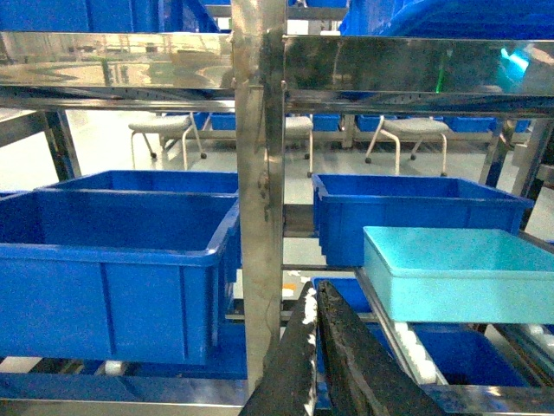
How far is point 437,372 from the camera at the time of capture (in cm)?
50.1

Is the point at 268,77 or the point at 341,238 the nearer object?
the point at 268,77

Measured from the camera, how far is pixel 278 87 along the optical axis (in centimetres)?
26.0

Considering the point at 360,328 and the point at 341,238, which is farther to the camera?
the point at 341,238

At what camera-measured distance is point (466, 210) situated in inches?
31.42

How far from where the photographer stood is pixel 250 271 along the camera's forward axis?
0.375 meters

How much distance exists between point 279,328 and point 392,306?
28.4cm

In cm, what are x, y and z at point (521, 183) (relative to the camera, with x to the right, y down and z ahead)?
(64.3, -8.6, 93.8)

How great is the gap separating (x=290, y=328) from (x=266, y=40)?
0.755 feet

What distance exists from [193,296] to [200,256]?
6.0 cm

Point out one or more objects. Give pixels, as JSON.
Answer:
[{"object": "turquoise bin", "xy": [459, 271]}, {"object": "steel post", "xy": [260, 199]}]

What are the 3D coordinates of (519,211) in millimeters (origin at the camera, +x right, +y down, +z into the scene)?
(545, -10, 801)

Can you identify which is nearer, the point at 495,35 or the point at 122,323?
the point at 495,35

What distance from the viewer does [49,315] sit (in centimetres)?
45.5

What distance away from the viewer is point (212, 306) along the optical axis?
1.533 ft

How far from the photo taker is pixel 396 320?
1.950 ft

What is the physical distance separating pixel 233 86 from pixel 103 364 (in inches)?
18.84

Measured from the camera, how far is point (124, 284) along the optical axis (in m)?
0.433
